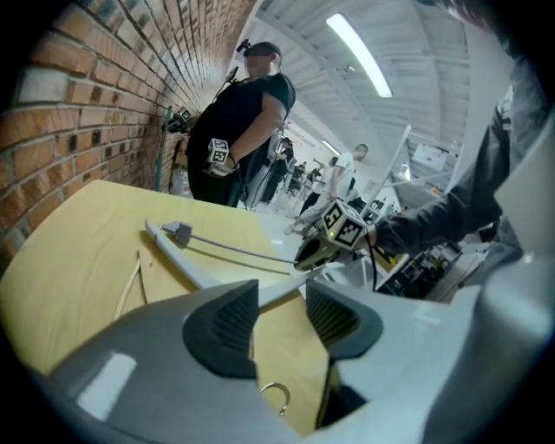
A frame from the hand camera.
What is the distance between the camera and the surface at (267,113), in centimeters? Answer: 47.2 cm
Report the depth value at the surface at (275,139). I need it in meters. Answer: 0.712 m
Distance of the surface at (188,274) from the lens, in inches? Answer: 7.0 in
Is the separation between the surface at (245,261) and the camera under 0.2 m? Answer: nope
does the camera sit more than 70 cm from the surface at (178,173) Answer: yep
